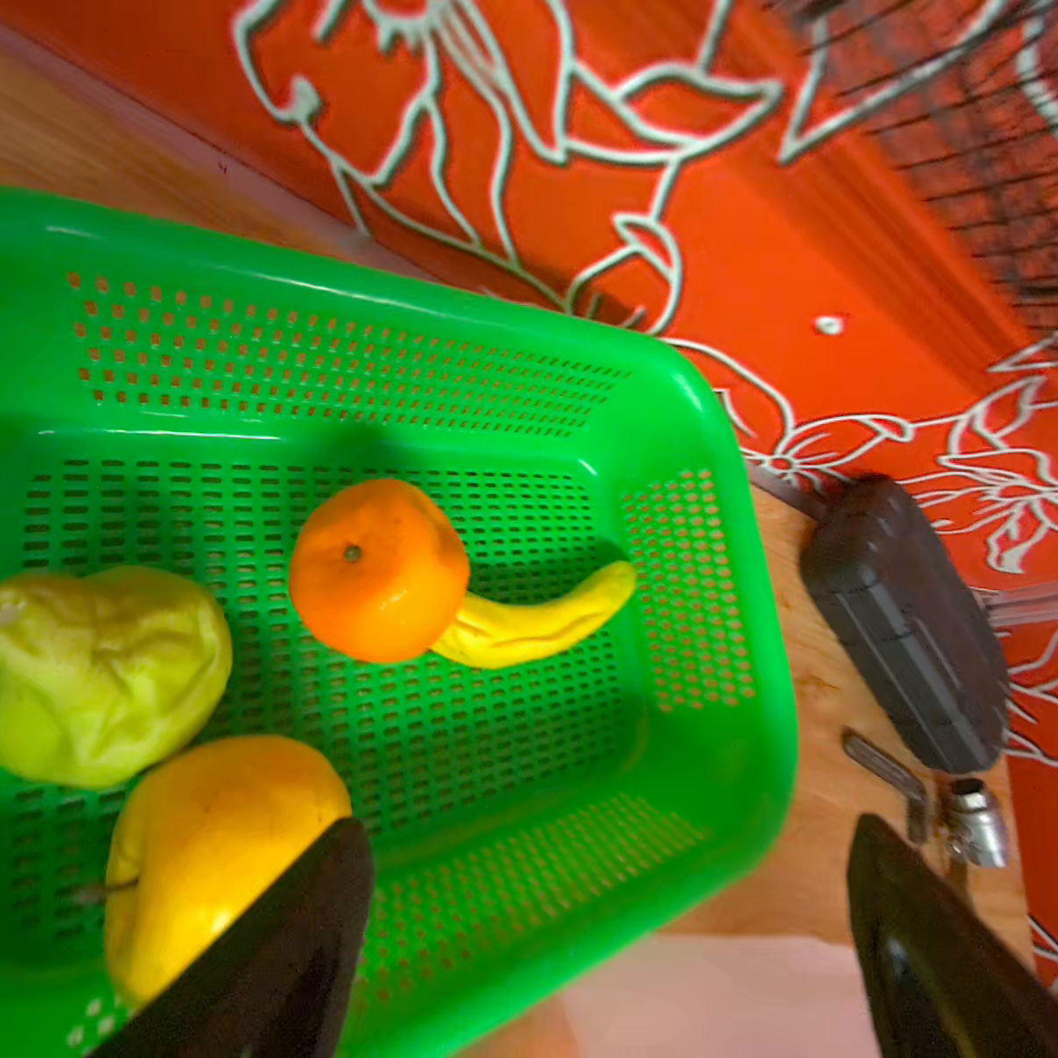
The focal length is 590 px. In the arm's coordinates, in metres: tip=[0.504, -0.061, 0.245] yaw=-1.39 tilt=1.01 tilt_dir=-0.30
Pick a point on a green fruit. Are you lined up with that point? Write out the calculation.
Green fruit: at (99, 672)
Spot straight below the gripper: (298, 799)
Gap right in the image ≈ -0.076 m
Gap up in the image ≈ 0.037 m
Image right, in the arm's axes = (cos(yaw), sin(yaw)) = (cos(-1.39), sin(-1.39)) = (0.180, -0.984)
Image up, in the arm's axes = (-sin(yaw), cos(yaw)) = (0.984, 0.180)
Move = gap right × image right + gap up × image up = -0.076 × (0.180, -0.984) + 0.037 × (0.984, 0.180) = (0.023, 0.081) m
New position = tip + move = (0.504, -0.061) + (0.023, 0.081) = (0.527, 0.020) m
Length of the move = √(0.023² + 0.081²) = 0.084 m
Lined up (within 0.02 m)? 0.084 ≥ 0.02, so no
